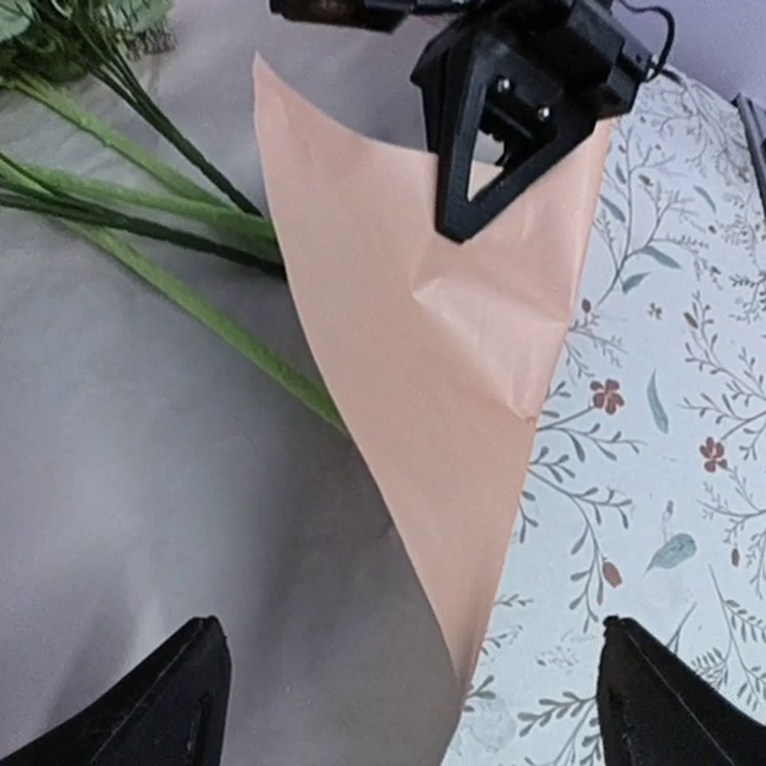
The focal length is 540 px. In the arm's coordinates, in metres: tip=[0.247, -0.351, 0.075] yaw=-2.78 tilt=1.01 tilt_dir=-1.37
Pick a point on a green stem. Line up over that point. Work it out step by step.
Green stem: at (51, 96)
Spot straight below the gripper: (356, 657)
Error right in the image ≈ -0.194 m
Error up in the image ≈ 0.250 m
Image right, in the arm's axes = (cos(yaw), sin(yaw)) = (cos(-2.78), sin(-2.78)) = (-0.935, -0.354)
Image up, in the arm's axes = (-sin(yaw), cos(yaw)) = (0.354, -0.935)
Move = error right × image right + error up × image up = -0.194 × (-0.935, -0.354) + 0.250 × (0.354, -0.935) = (0.270, -0.165) m
New position = tip + move = (0.247, -0.351) + (0.270, -0.165) = (0.517, -0.516) m
Distance to move = √(0.270² + (-0.165)²) = 0.316 m
Lined up already (within 0.02 m)? 0.316 ≥ 0.02, so no
